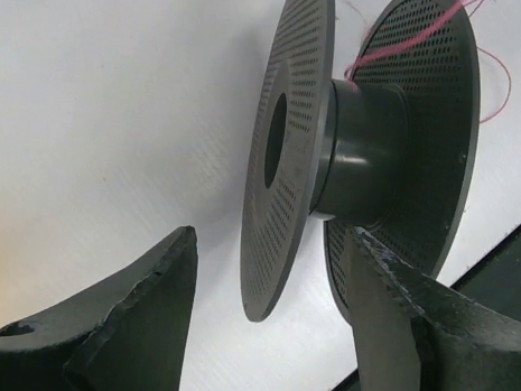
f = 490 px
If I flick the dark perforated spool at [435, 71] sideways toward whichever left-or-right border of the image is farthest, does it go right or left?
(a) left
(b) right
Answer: a
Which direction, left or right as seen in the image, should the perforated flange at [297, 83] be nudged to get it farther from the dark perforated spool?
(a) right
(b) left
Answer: b
